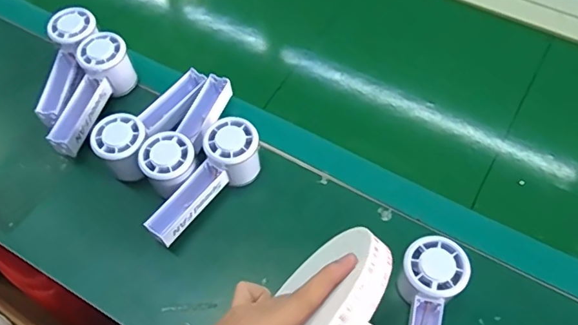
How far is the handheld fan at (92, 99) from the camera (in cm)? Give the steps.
Edges: (115, 33), (70, 157)
True span ≈ 15.9 cm
Span in the image = sqrt((115 - 70)^2 + (157 - 33)^2) = 132 px
Focal length ≈ 490 px
Distance from the camera = focal length * true span / span in the image = 490 * 15.9 / 132 = 59.0 cm
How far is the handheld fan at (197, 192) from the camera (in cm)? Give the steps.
Edges: (251, 124), (167, 248)
True span ≈ 16.1 cm
Span in the image = sqrt((251 - 167)^2 + (248 - 124)^2) = 150 px
Distance from the camera = focal length * true span / span in the image = 490 * 16.1 / 150 = 52.6 cm
